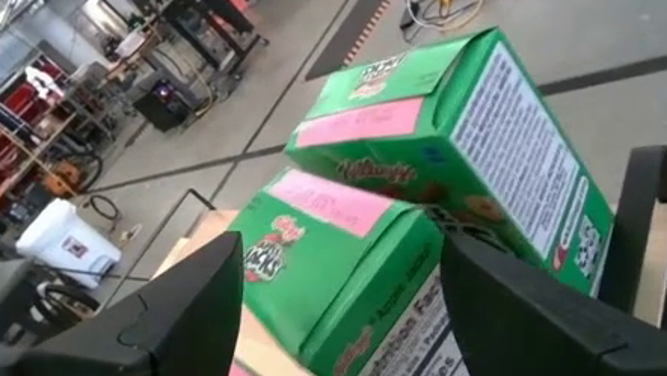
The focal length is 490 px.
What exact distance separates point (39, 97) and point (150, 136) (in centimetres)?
124.5

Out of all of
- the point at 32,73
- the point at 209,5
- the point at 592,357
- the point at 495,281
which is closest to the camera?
the point at 592,357

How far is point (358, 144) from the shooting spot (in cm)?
14.3

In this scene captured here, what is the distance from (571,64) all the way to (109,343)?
2.140 metres

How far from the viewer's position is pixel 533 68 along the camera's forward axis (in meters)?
2.035

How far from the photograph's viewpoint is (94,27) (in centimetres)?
502.3

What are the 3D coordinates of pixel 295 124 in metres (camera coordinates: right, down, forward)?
(-0.240, -0.390, 2.987)

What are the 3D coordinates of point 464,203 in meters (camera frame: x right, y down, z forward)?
(0.037, 0.004, 0.144)

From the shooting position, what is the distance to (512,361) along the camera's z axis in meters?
0.080

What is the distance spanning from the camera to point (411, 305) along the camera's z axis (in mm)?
116

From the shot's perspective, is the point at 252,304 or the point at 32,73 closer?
the point at 252,304

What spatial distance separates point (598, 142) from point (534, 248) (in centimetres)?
164.6

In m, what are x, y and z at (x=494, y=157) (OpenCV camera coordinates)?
(0.044, -0.008, 0.137)

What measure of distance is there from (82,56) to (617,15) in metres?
5.018

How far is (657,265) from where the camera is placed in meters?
0.189

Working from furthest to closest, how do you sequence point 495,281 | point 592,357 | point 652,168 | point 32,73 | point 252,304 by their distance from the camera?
1. point 32,73
2. point 652,168
3. point 252,304
4. point 495,281
5. point 592,357

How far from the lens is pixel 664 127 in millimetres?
1478

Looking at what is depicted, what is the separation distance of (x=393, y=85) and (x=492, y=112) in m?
0.029

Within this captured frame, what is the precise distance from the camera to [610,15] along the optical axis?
1967mm

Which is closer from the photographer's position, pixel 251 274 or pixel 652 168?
pixel 251 274

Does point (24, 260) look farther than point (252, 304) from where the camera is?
Yes

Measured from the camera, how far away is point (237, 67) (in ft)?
15.285

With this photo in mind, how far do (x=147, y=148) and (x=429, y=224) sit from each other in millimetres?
4990
